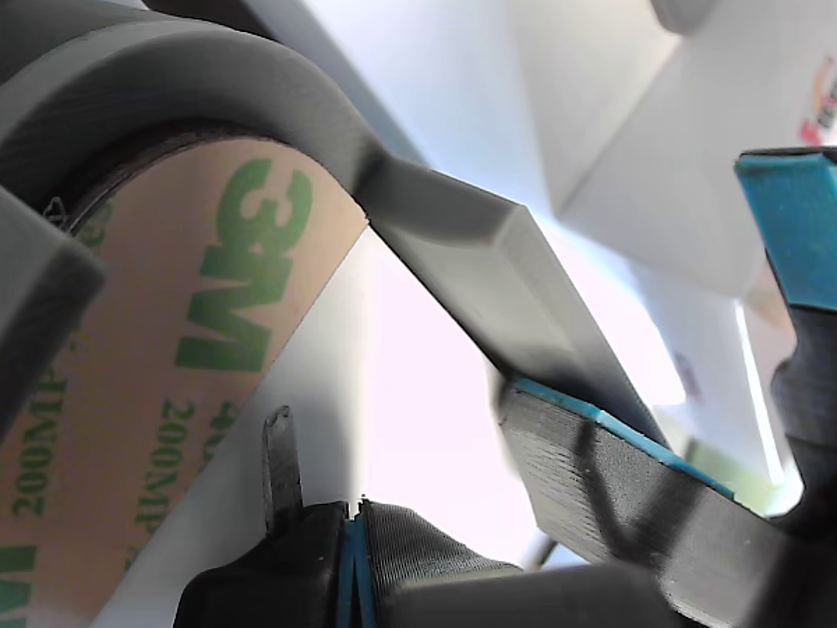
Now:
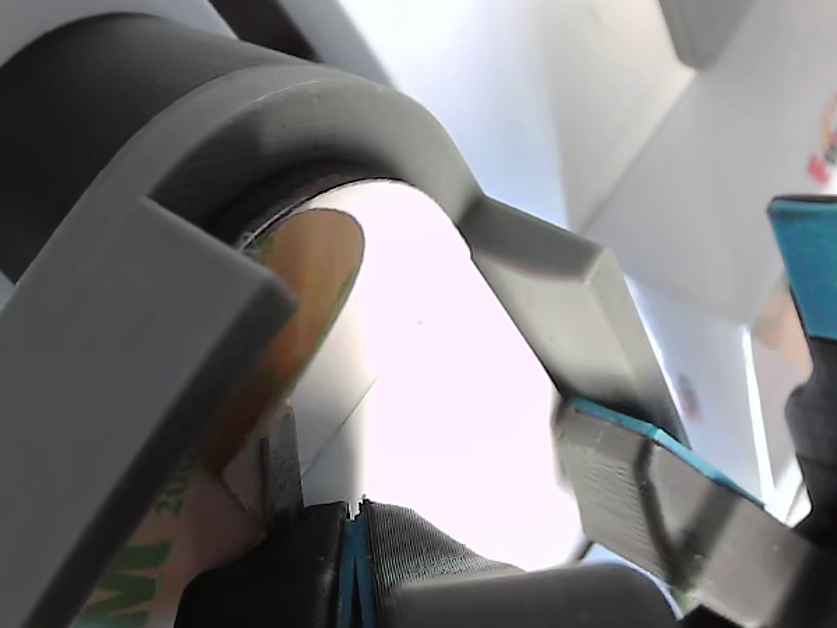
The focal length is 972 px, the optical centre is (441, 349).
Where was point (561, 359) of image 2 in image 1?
[492, 333]
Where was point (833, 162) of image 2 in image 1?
[825, 126]
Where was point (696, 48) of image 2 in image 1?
[679, 13]
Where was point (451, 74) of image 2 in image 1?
[409, 44]
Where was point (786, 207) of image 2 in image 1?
[753, 162]
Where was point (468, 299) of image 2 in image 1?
[370, 269]
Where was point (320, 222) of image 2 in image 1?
[168, 186]
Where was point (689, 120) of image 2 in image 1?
[676, 87]
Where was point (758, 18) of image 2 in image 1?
out of view
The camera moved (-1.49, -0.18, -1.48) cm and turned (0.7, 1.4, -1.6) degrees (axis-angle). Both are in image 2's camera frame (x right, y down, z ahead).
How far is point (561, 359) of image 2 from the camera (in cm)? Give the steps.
In image 1: (492, 333)
Lens distortion: small
Without the rotation = (492, 333) rotated by (-0.7, -1.4, 1.6) degrees = (468, 346)
Disparity in x = 468 - 561 = -93 px
Pixels from centre = 468 - 441 = 27 px
Depth = (focal length * move right - pixels from centre * move ahead) / disparity = (972 * (-1.49) - 27 * (-1.48)) / (-93) = (-1448.28 - (-39.96)) / (-93) = -1408.32 / (-93) = 15.1 cm
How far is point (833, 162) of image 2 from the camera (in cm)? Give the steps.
In image 1: (825, 126)
Lens distortion: too large to triangulate
Estimated depth ~ 32.5 cm
